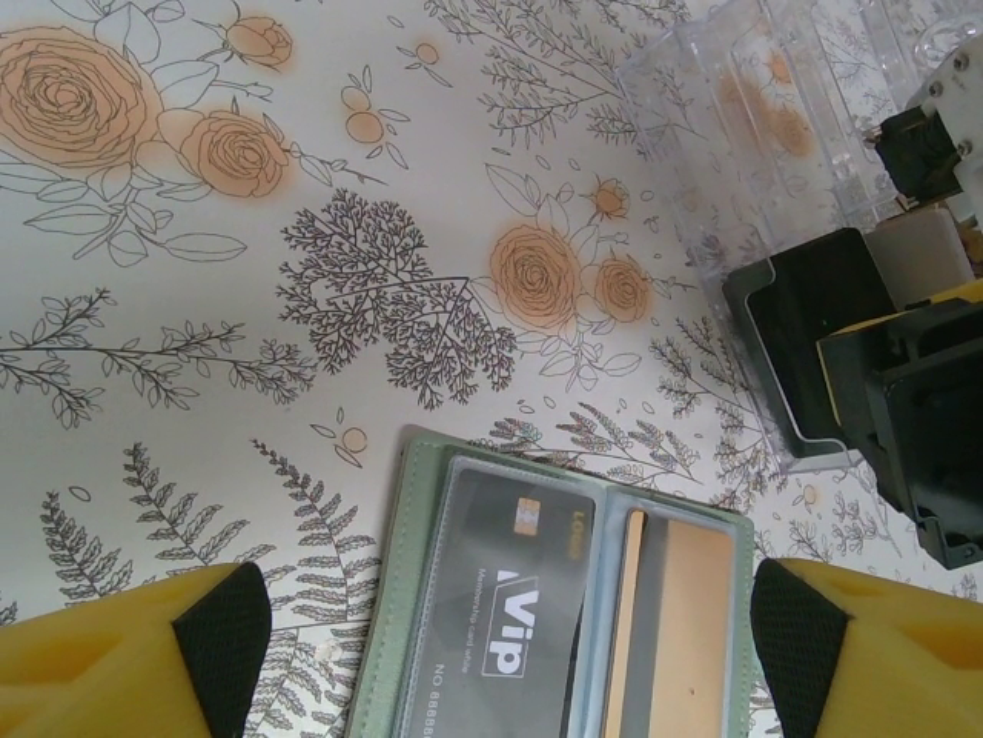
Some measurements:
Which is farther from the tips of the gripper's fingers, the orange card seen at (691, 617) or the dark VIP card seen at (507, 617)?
orange card
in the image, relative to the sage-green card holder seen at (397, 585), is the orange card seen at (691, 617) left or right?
right
